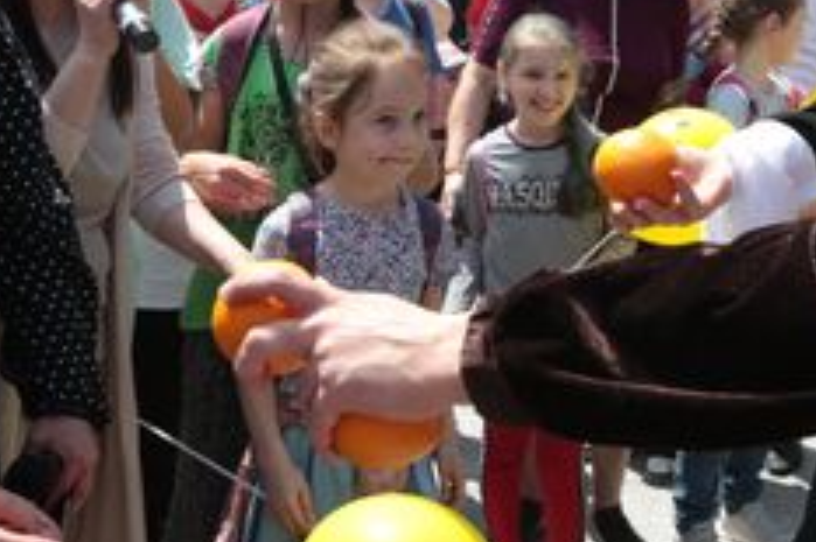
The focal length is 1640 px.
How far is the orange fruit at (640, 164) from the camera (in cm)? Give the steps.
Edges: (592, 164), (678, 164)
True size ≈ 15.4 cm
Size in pixels = 678 - 592 = 86 px
Distance from the camera = focal length * true size / size in pixels = 1640 * 15.4 / 86 = 293.7 cm
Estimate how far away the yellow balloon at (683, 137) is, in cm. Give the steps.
Edges: (683, 106), (683, 245)
True size ≈ 28.5 cm
Size in pixels = 245 - 106 = 139 px
Distance from the camera = focal length * true size / size in pixels = 1640 * 28.5 / 139 = 336.3 cm
